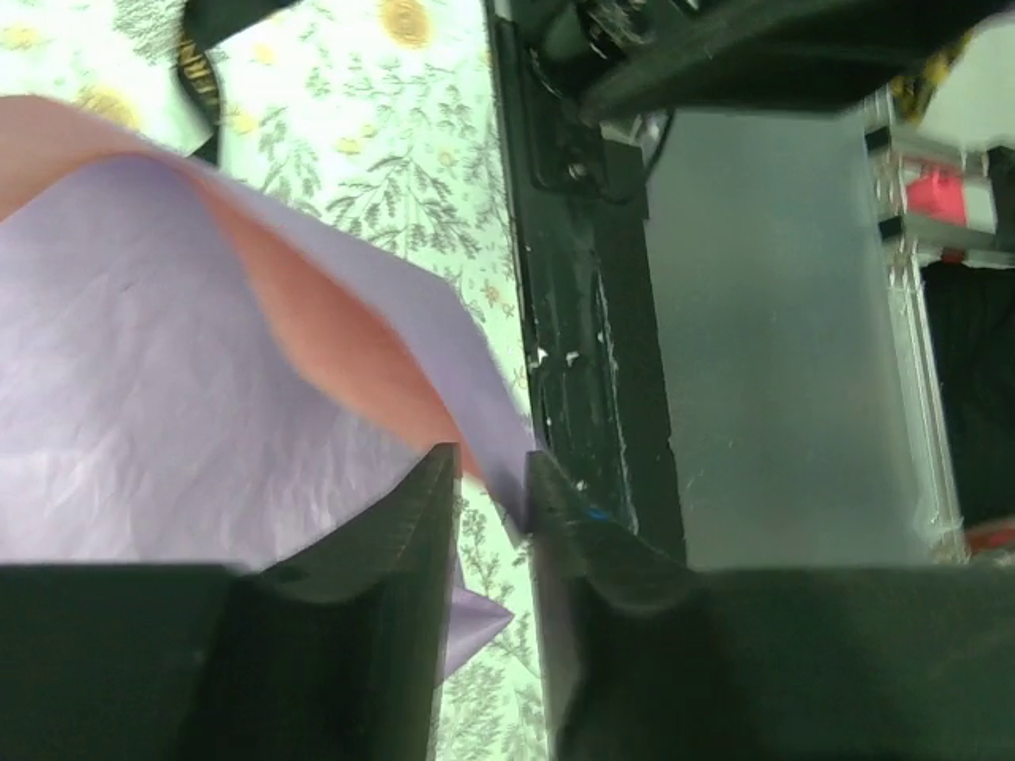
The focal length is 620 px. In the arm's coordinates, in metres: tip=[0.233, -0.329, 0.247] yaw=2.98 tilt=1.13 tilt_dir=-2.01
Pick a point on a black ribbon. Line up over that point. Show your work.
Black ribbon: at (195, 78)
Going straight down, the gripper lands at: (286, 480)
Gap right in the picture ≈ -0.066 m
Gap up in the picture ≈ 0.207 m
Picture right, in the arm's axes = (cos(yaw), sin(yaw)) = (cos(2.98), sin(2.98)) = (-0.987, 0.161)
Picture up, in the arm's axes = (-sin(yaw), cos(yaw)) = (-0.161, -0.987)
Move = gap right × picture right + gap up × picture up = -0.066 × (-0.987, 0.161) + 0.207 × (-0.161, -0.987) = (0.032, -0.215) m
Goal = tip + move = (0.233, -0.329) + (0.032, -0.215) = (0.265, -0.544) m
Distance to move = √(0.032² + (-0.215)²) = 0.217 m
Lined up already (within 0.02 m)? 0.217 ≥ 0.02, so no
